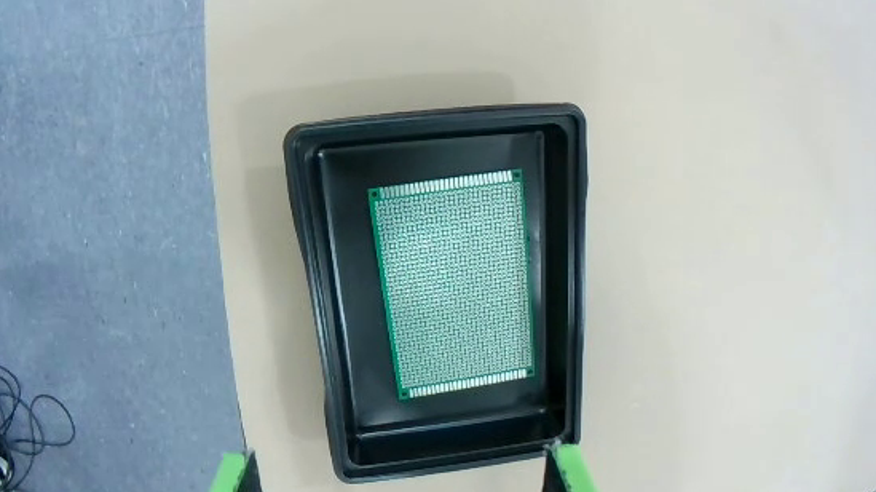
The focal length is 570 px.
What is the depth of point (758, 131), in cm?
29.5
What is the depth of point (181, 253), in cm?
114.8
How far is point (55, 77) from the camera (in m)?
0.995
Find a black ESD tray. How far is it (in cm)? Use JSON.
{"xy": [382, 436], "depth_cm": 31.9}
